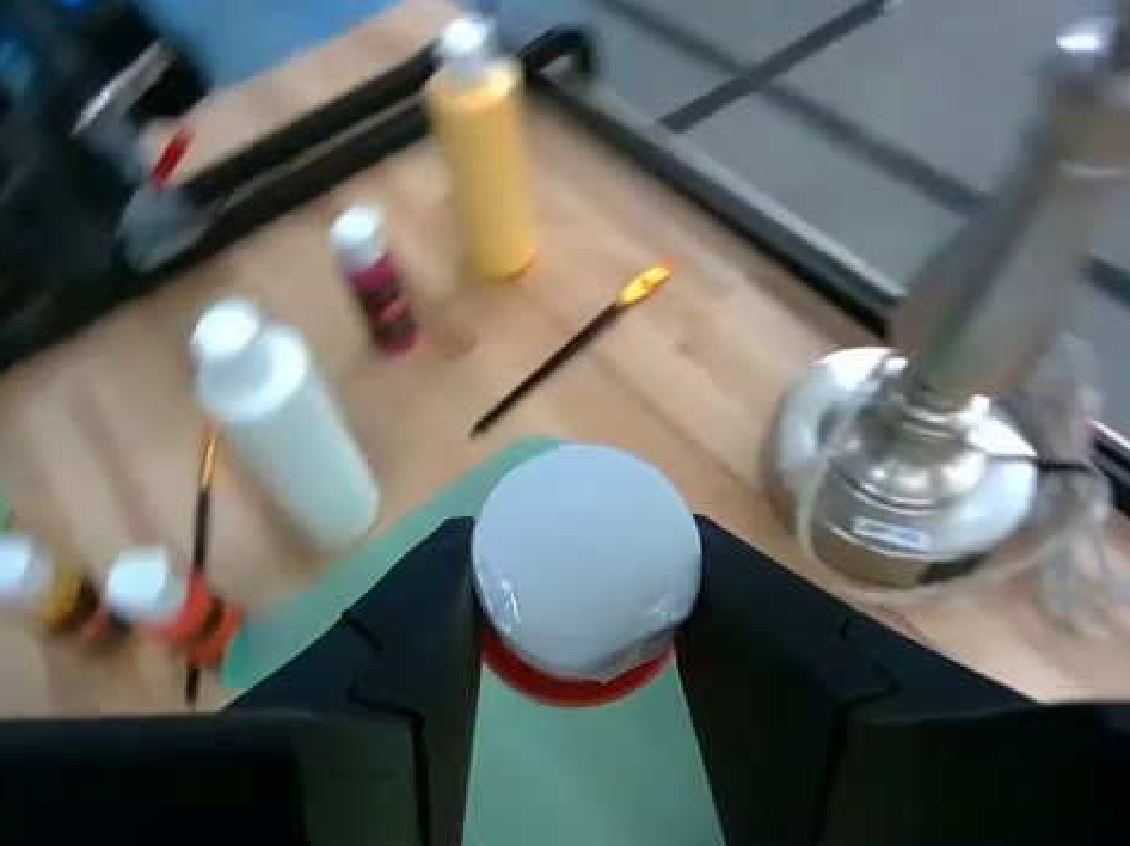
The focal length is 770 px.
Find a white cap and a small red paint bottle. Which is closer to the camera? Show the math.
White cap: at (146, 584), depth ~ 32.1 cm
Small red paint bottle: at (359, 240), depth ~ 42.8 cm
Depths: 32.1 < 42.8
Answer: white cap
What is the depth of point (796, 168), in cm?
180.2
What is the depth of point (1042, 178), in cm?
24.4
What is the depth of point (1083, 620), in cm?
36.1
